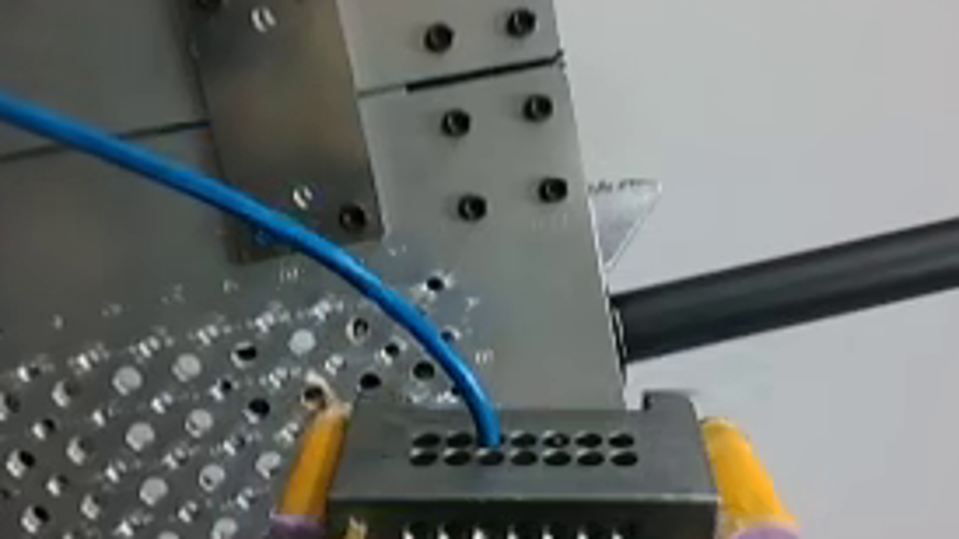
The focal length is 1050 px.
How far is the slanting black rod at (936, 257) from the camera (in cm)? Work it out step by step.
Actual size ≈ 2.6 cm
Endpoints: (930, 228), (943, 289)
Size in pixels = √((943 − 930)² + (289 − 228)²) = 62 px
Depth = focal length × actual size / size in pixels = 1050 × 2.6 / 62 = 44.0 cm
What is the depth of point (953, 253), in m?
0.430
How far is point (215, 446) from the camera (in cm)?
37.3
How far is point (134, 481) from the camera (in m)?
0.370
